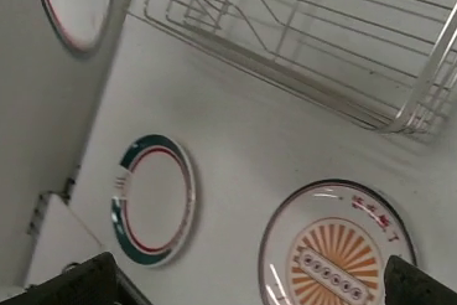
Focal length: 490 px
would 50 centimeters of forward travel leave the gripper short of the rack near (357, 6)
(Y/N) N.
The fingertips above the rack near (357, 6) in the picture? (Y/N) N.
